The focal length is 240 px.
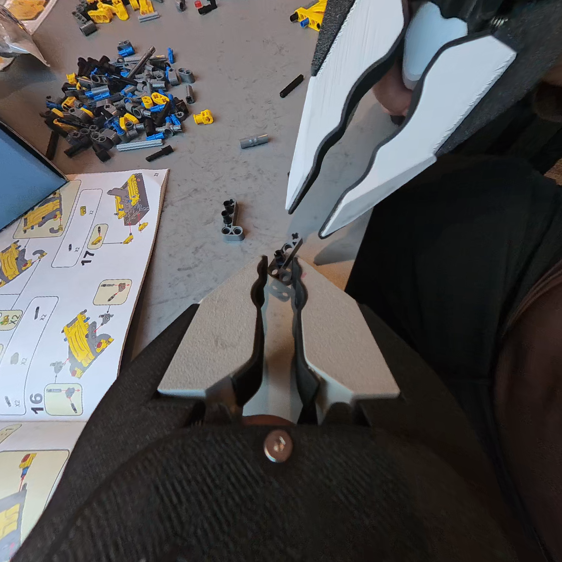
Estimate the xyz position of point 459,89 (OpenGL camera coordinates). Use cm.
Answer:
(7.4, 8.0, -9.8)

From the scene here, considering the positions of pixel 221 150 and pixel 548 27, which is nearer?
pixel 548 27

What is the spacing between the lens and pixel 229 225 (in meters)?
0.17

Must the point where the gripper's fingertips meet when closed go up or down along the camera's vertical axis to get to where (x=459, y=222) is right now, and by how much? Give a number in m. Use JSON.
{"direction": "up", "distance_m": 0.046}

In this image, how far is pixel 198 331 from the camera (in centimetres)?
8.2

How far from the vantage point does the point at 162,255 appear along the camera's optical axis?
16.9 centimetres

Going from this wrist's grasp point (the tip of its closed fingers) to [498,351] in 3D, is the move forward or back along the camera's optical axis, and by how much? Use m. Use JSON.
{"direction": "forward", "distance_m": 0.066}

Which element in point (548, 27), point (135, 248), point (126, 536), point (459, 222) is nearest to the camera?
point (126, 536)

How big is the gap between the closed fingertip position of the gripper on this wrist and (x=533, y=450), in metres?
0.23

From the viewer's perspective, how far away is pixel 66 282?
160mm

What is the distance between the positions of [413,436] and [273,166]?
0.19 meters

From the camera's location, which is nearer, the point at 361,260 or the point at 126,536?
the point at 126,536

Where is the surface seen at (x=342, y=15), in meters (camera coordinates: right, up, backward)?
(0.027, 0.115, -0.103)

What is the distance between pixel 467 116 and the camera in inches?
3.92

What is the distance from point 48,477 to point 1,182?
0.625 ft

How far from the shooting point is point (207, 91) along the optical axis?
0.745 ft

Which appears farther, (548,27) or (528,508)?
(528,508)

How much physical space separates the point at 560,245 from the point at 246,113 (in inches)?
13.00

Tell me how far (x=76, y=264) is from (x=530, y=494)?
36.0 centimetres

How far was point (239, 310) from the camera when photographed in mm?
91

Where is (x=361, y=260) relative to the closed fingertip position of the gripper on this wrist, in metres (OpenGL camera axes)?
(0.102, 0.011, -0.143)

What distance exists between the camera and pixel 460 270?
24.0cm

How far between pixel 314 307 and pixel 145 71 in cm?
29.7

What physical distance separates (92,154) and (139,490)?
0.26m

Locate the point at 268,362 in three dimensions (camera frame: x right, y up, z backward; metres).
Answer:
(-0.008, -0.049, -0.140)

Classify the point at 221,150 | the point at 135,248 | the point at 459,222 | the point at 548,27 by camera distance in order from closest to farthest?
the point at 548,27, the point at 135,248, the point at 221,150, the point at 459,222

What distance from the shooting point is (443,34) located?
10.9 cm
